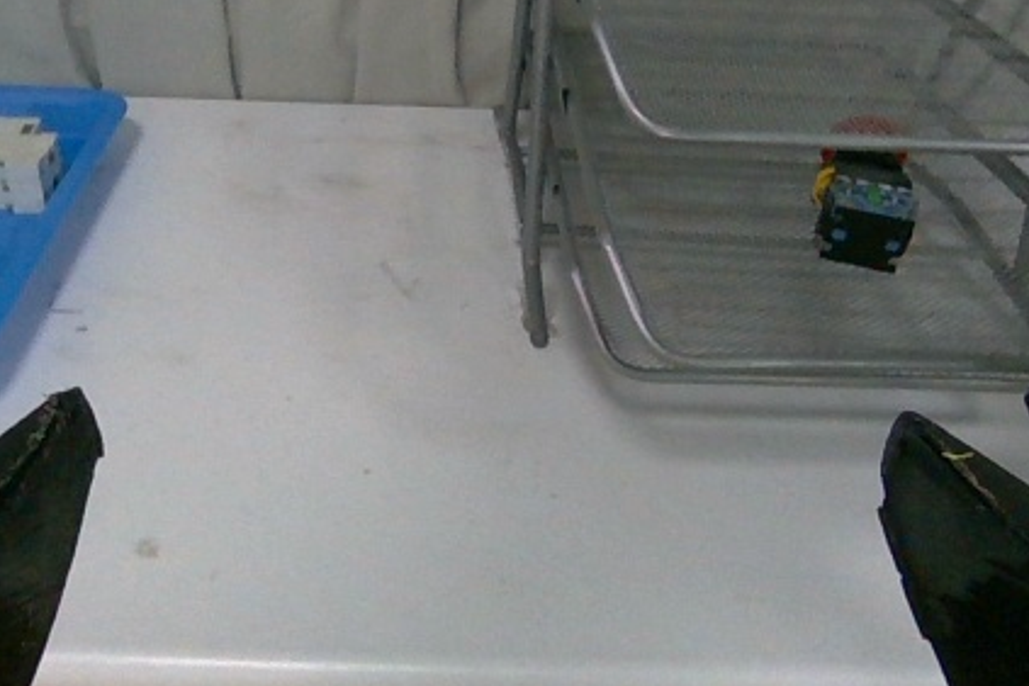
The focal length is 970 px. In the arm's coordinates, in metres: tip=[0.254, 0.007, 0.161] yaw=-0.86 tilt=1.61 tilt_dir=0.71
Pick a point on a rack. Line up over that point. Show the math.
Rack: pixel (546, 40)
Going straight down, the gripper lands: below the image
Error right in the image ≈ 0.081 m
Error up in the image ≈ 0.419 m
Image right, in the arm's axes = (cos(yaw), sin(yaw)) = (cos(-0.86), sin(-0.86)) = (0.652, -0.758)
Image up, in the arm's axes = (-sin(yaw), cos(yaw)) = (0.758, 0.652)
Move = error right · image right + error up · image up = 0.081 · (0.652, -0.758) + 0.419 · (0.758, 0.652) = (0.370, 0.212) m
Goal = tip + move = (0.254, 0.007) + (0.370, 0.212) = (0.624, 0.219) m
Distance to move = √(0.370² + 0.212²) = 0.426 m
Lined up before moving (within 0.02 m)? 0.426 ≥ 0.02, so no
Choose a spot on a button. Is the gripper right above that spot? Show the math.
Button: pixel (847, 222)
Going straight down, the gripper lands: below the image
Error right in the image ≈ 0.196 m
Error up in the image ≈ 0.285 m
Image right, in the arm's axes = (cos(yaw), sin(yaw)) = (cos(-0.86), sin(-0.86)) = (0.652, -0.758)
Image up, in the arm's axes = (-sin(yaw), cos(yaw)) = (0.758, 0.652)
Move = error right · image right + error up · image up = 0.196 · (0.652, -0.758) + 0.285 · (0.758, 0.652) = (0.344, 0.037) m
Goal = tip + move = (0.254, 0.007) + (0.344, 0.037) = (0.598, 0.044) m
Distance to move = √(0.344² + 0.037²) = 0.346 m
Lined up (within 0.02 m)? 0.346 ≥ 0.02, so no
